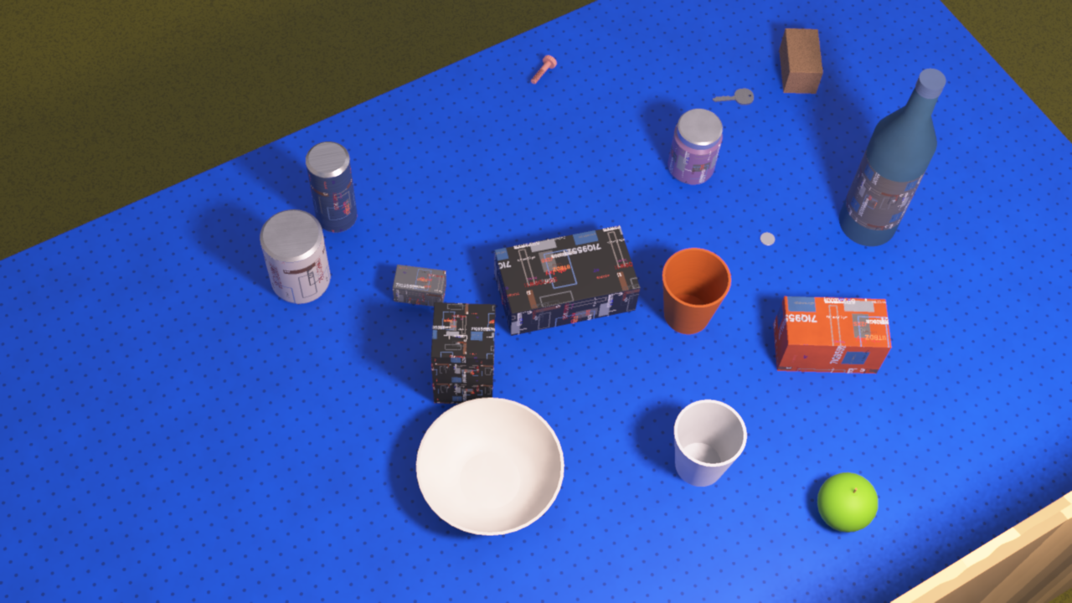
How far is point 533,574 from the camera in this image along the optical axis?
5.235 feet

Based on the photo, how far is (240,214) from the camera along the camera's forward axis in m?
1.814

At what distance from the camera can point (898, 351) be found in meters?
1.752

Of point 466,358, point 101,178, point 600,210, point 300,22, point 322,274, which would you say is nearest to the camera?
point 466,358

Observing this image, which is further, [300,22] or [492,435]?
[300,22]

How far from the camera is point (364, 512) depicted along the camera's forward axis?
1.624m

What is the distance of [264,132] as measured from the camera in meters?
2.682

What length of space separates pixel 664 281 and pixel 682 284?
8.2cm

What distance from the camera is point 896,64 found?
1.973 m

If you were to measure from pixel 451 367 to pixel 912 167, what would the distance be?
0.594 meters

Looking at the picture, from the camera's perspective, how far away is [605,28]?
1985 mm

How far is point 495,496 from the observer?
5.366ft

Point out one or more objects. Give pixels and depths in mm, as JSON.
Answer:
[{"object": "box", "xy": [801, 60], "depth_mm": 1910}]

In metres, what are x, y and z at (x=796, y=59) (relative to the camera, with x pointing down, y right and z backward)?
(-0.330, 0.355, -1.911)

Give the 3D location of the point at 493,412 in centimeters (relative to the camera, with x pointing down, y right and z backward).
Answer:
(13.1, -5.0, -165.4)

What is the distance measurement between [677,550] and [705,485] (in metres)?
0.086

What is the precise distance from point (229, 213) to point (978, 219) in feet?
3.213

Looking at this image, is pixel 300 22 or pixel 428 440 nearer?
pixel 428 440
